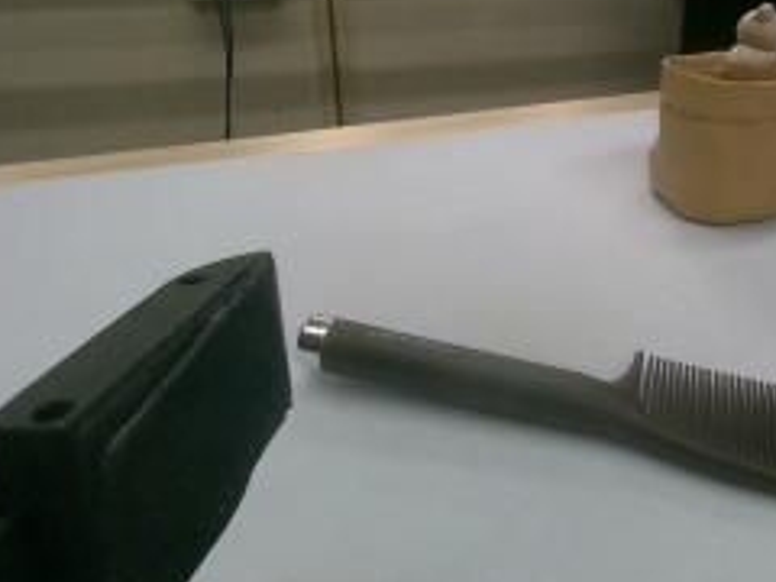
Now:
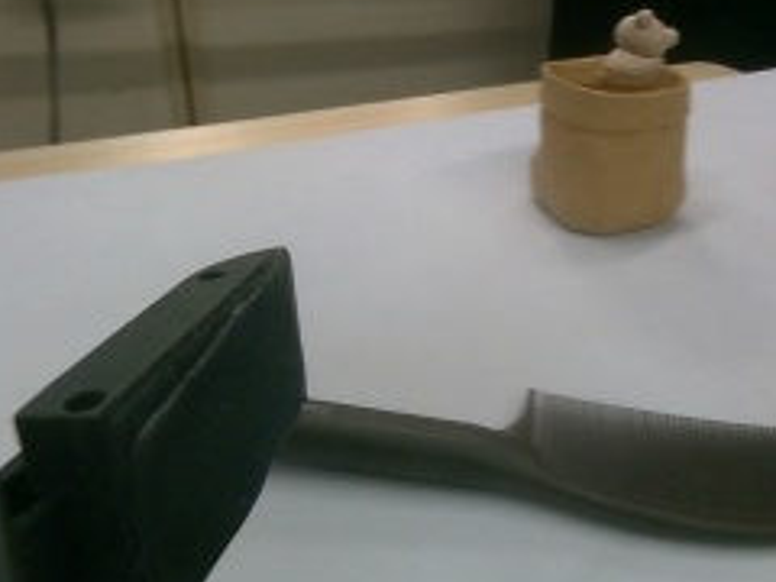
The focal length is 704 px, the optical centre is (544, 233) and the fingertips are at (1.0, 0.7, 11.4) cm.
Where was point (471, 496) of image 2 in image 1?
[578, 441]
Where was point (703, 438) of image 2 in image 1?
out of view
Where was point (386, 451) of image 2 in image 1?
[499, 388]
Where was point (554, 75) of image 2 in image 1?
[674, 67]
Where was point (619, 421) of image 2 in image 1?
[722, 386]
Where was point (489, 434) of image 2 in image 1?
[599, 385]
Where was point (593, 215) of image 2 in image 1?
[709, 204]
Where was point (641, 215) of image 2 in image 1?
[759, 204]
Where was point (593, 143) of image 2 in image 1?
[710, 132]
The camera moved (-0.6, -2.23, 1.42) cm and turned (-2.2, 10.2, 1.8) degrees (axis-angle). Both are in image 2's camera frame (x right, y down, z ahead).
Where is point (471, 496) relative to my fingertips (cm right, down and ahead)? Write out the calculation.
Match in image 1: (578, 441)
Lens distortion: small
With the camera's turn undone = (578, 441) rotated by (2.2, -10.2, -1.8) degrees = (459, 414)
Disparity in y = 414 − 496 = -82 px
Pixels from centre = 414 − 233 = 181 px
Depth = (focal length × move down − pixels from centre × move ahead) ÷ disparity = (704 × (-2.23) − 181 × 1.42) ÷ (-82) = (-1569.92 − 257.02) ÷ (-82) = -1826.94 ÷ (-82) = 22.3 cm
Right of the camera = (x − centre x) × depth ÷ focal length = (471 − 544) × 22.3 ÷ 704 = -2.3 cm
Down from the camera = (y − centre y) × depth ÷ focal length = (496 − 233) × 22.3 ÷ 704 = 8.3 cm
From the fingertips = (right, down, depth) − fingertips = (-2.3, 8.3, 22.3) − (1.0, 0.7, 11.4) = (-3.3, 7.6, 10.9) cm
Would closing now pinch that exact spot? no
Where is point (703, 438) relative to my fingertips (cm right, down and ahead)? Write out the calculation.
Match in image 1: out of view, so can't triangulate
Estimated depth ≈ 24.1 cm
Right of the camera = (x − centre x) × depth ÷ focal length = (703 − 544) × 24.1 ÷ 704 = 5.4 cm
Down from the camera = (y − centre y) × depth ÷ focal length = (438 − 233) × 24.1 ÷ 704 = 7.0 cm
From the fingertips = (right, down, depth) − fingertips = (5.4, 7.0, 24.1) − (1.0, 0.7, 11.4) = (4.4, 6.3, 12.7) cm
Would closing now pinch that exact spot? no
